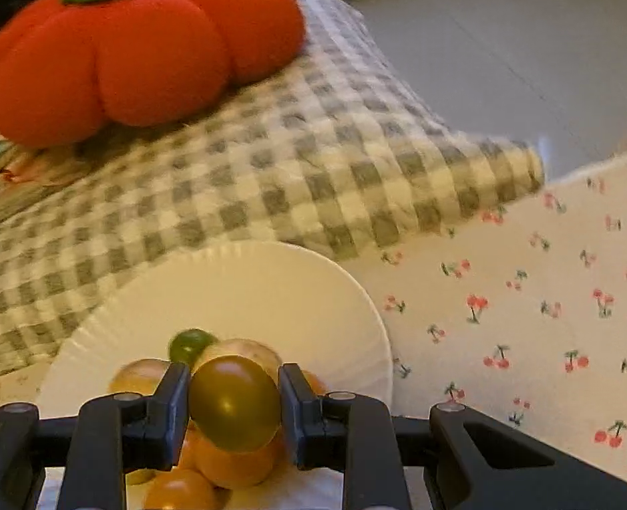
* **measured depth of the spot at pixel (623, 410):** 20 cm.
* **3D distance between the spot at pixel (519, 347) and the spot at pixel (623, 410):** 7 cm.
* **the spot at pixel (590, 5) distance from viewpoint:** 119 cm.
